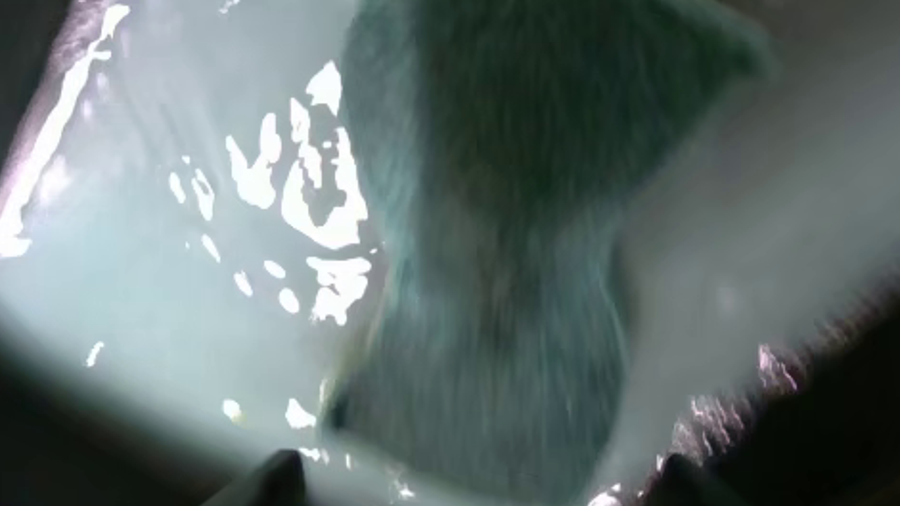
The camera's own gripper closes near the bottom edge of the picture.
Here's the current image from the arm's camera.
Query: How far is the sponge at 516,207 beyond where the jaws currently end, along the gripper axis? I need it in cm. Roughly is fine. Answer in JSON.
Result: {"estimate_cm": 4}
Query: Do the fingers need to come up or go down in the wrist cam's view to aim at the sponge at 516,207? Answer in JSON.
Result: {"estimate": "up"}
